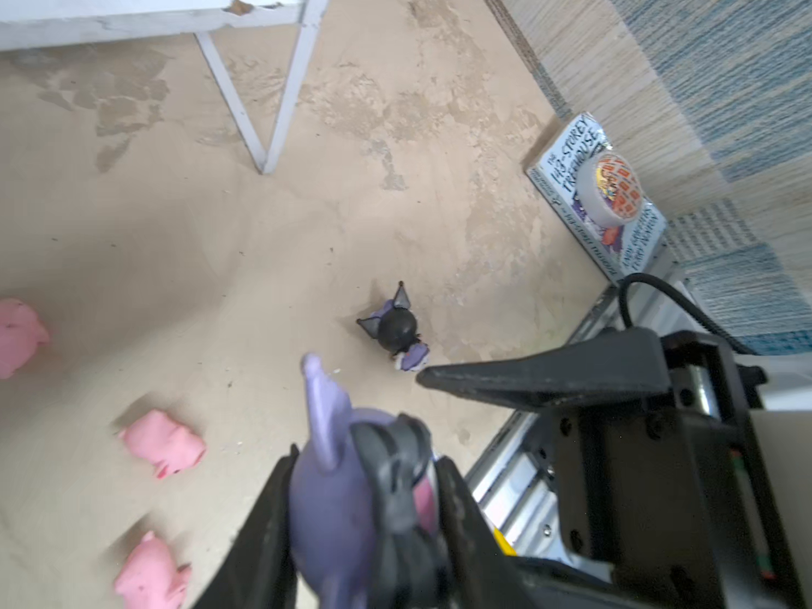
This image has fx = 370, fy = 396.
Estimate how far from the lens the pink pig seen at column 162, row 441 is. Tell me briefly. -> Around 0.226 m.
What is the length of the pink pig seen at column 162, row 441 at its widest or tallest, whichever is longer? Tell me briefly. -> About 0.041 m.
